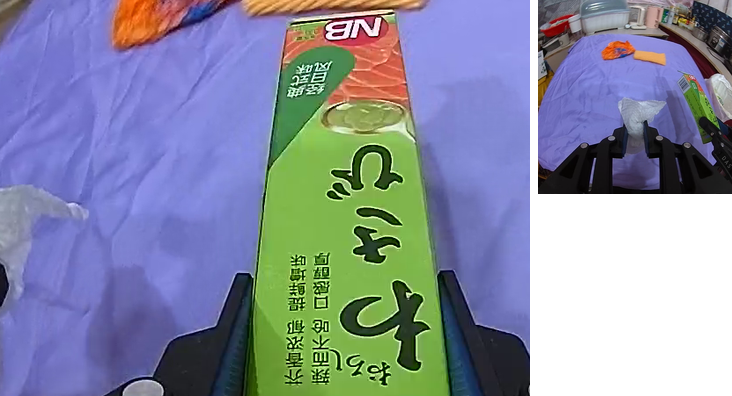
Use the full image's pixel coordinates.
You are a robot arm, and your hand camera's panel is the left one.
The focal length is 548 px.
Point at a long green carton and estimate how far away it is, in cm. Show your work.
Location: (347, 234)
Edges: (256, 261), (434, 246)
Span in pixels = sqrt((434 - 256)^2 + (261 - 246)^2) = 179 px
Actual span: about 3.9 cm
Distance = focal length * actual span / span in pixels = 548 * 3.9 / 179 = 11.9 cm
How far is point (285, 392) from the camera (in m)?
0.09
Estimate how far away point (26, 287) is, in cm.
27.8
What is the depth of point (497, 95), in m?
0.29
